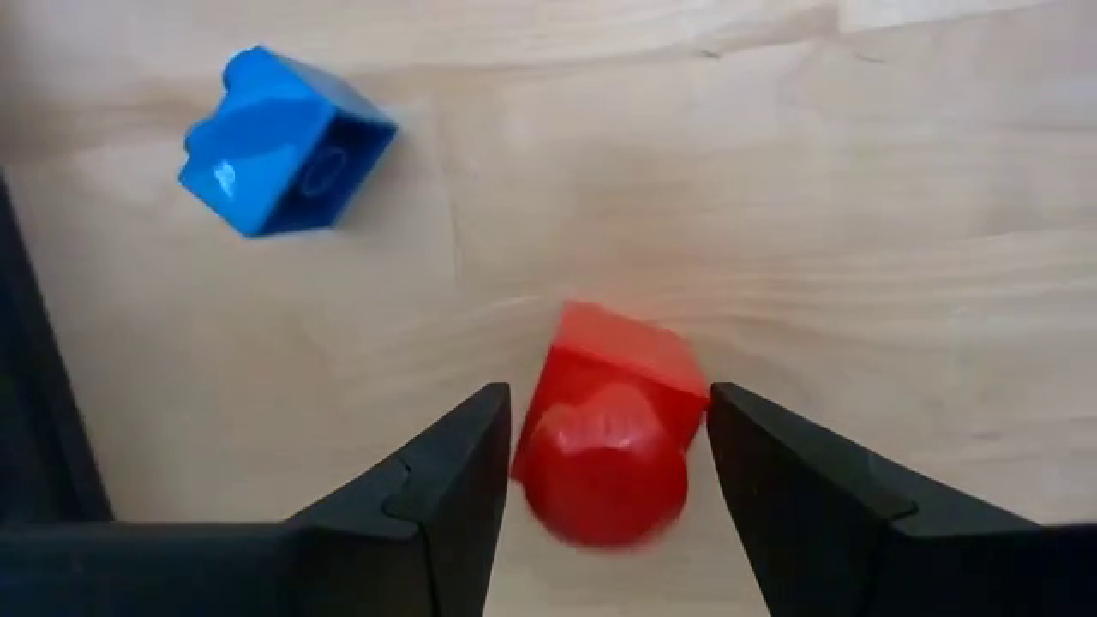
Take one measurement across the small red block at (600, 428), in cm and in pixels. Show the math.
Actual span ≈ 2.9 cm
Edge pixels: (531, 405), (687, 457)
Span in pixels = √((687 - 531)² + (457 - 405)²) = 164 px
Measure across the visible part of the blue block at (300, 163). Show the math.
Actual span ≈ 3.4 cm
Edge pixels: (217, 106), (351, 198)
Span in pixels = √((351 - 217)² + (198 - 106)²) = 163 px
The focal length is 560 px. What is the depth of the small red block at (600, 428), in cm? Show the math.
Depth = focal length × actual span / span in pixels = 560 × 2.9 / 164 = 9.9 cm
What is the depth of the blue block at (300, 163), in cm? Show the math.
Depth = focal length × actual span / span in pixels = 560 × 3.4 / 163 = 11.7 cm
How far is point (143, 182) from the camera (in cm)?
14.7
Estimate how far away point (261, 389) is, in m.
0.16
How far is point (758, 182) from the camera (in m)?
0.13
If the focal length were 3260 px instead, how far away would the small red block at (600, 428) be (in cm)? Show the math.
Depth = focal length × actual span / span in pixels = 3260 × 2.9 / 164 = 57.6 cm
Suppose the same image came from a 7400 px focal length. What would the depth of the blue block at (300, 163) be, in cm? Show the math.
Depth = focal length × actual span / span in pixels = 7400 × 3.4 / 163 = 154.4 cm
